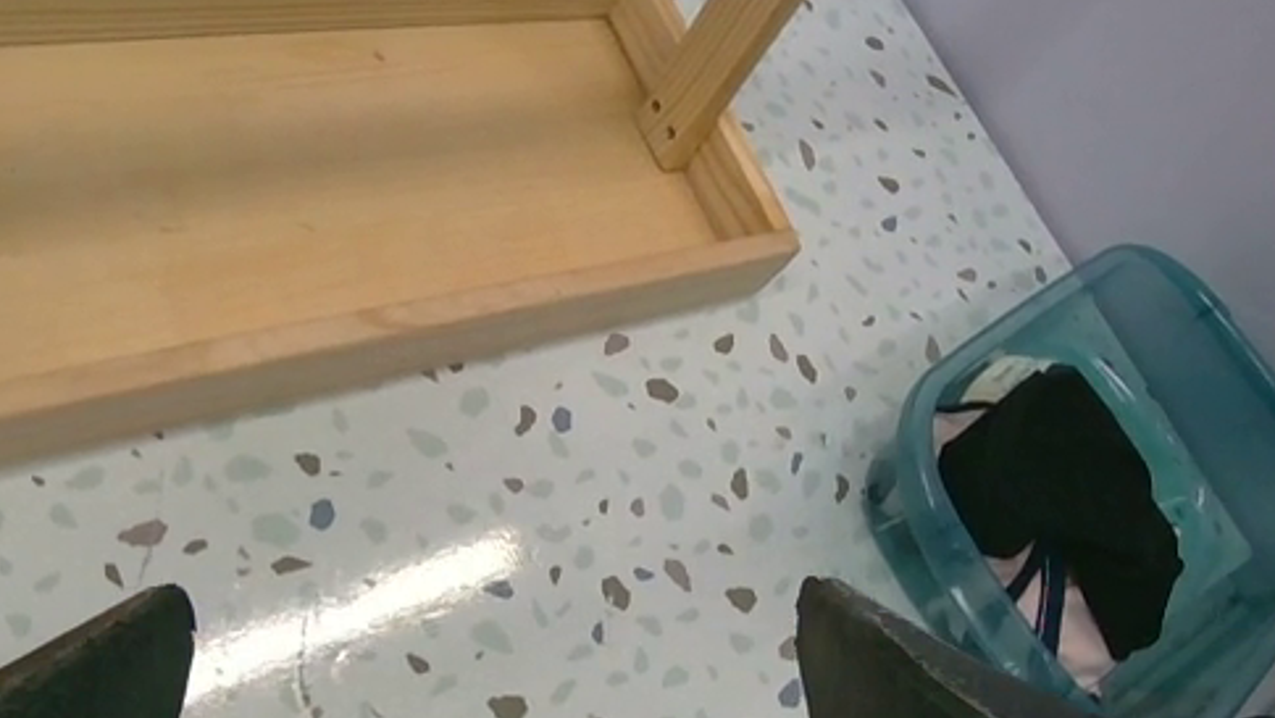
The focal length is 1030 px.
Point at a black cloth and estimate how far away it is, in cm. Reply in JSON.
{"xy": [1047, 472], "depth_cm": 58.4}
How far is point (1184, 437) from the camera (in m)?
0.776
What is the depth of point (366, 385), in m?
0.522
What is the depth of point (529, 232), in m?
0.603
